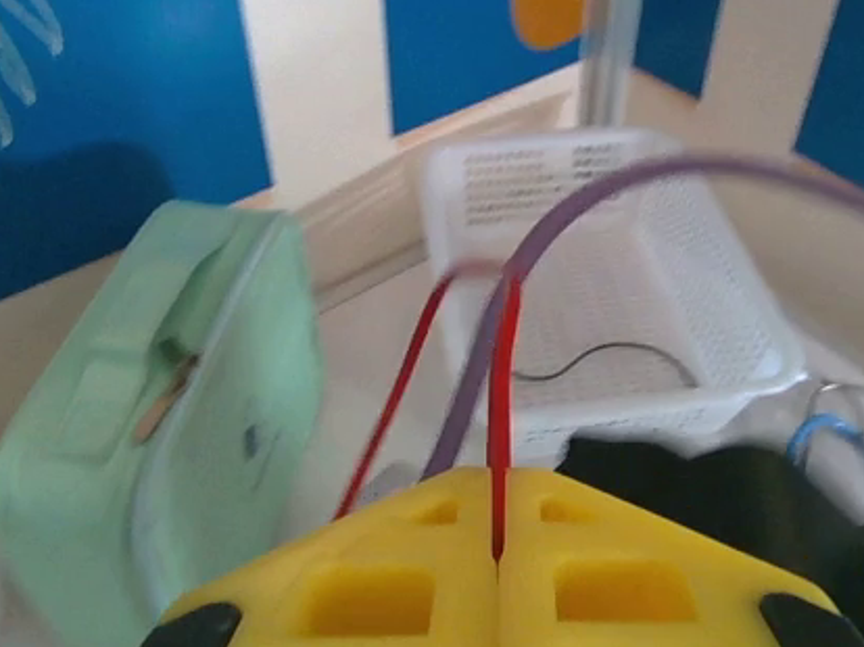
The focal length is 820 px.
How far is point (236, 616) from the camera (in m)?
0.062
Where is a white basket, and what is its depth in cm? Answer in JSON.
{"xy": [656, 270], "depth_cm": 82.1}
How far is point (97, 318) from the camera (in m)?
0.446
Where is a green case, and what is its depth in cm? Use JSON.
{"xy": [113, 522], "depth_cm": 38.9}
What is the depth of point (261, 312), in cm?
52.3
